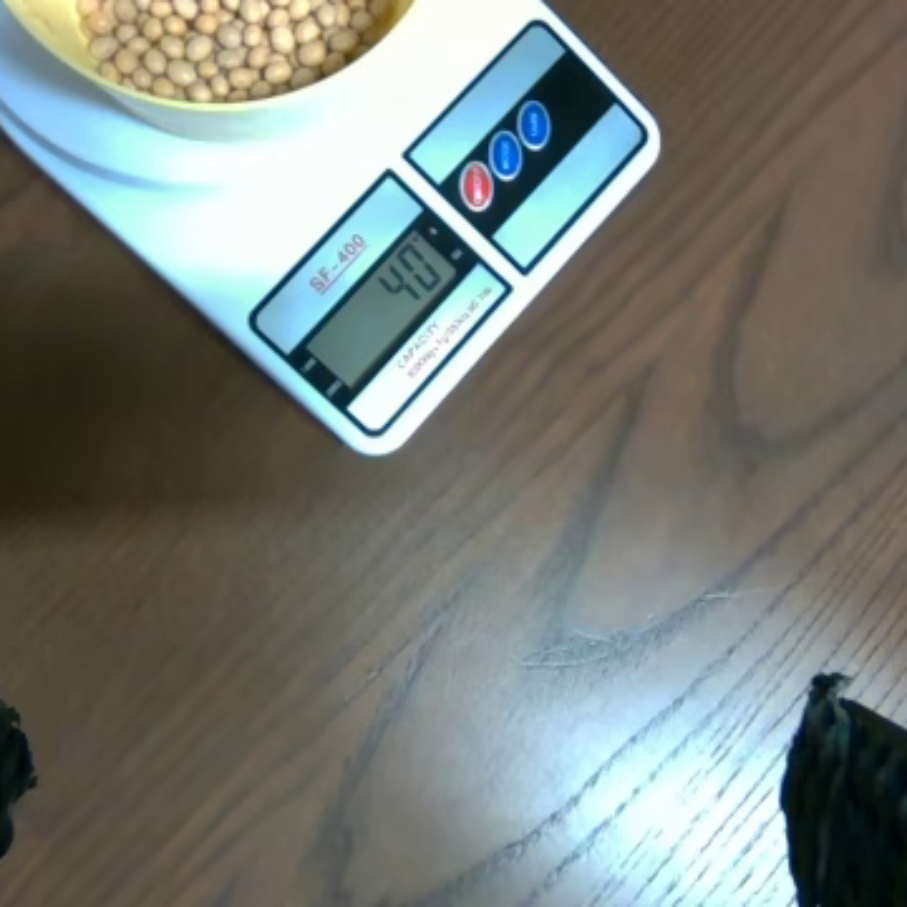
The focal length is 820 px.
Question: to point at the bowl seen at (205, 61) how must the gripper move in left right and up down
Roughly is fine.
Answer: The offset is 6 cm to the left and 7 cm up.

Question: Along the tool's pointing axis, how far past the tip is the bowl seen at (205, 61)? Roughly is fine.
Answer: Estimated 18 cm.

